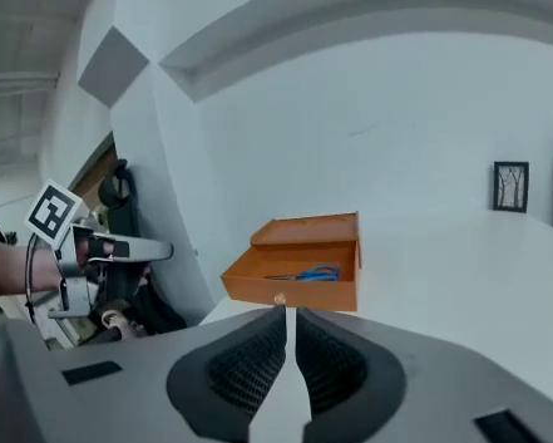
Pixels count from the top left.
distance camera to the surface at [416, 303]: 24.6 centimeters
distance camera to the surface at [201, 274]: 73.4 centimeters
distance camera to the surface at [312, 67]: 52.5 centimeters
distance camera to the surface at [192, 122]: 71.8 centimeters
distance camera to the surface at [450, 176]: 47.1 centimeters
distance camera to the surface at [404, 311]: 24.1 centimeters
